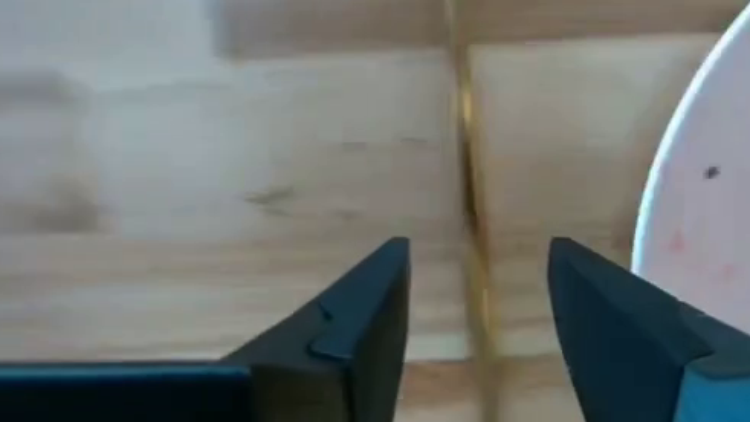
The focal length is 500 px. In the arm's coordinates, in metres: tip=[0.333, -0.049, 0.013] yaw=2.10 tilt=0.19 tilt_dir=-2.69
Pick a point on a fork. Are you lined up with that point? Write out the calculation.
Fork: pixel (463, 141)
Going straight down, the gripper lands at: (478, 227)
Offset right in the picture ≈ -0.004 m
Offset up in the picture ≈ 0.024 m
Picture right, in the arm's axes = (cos(yaw), sin(yaw)) = (cos(2.10), sin(2.10)) = (-0.505, 0.863)
Picture up, in the arm's axes = (-sin(yaw), cos(yaw)) = (-0.863, -0.505)
Move = offset right * picture right + offset up * picture up = -0.004 * (-0.505, 0.863) + 0.024 * (-0.863, -0.505) = (-0.019, -0.016) m
Goal = tip + move = (0.333, -0.049) + (-0.019, -0.016) = (0.314, -0.065) m
Length of the move = sqrt((-0.019)^2 + (-0.016)^2) = 0.025 m
Lined up (within 0.02 m)? 0.025 >= 0.02, so no
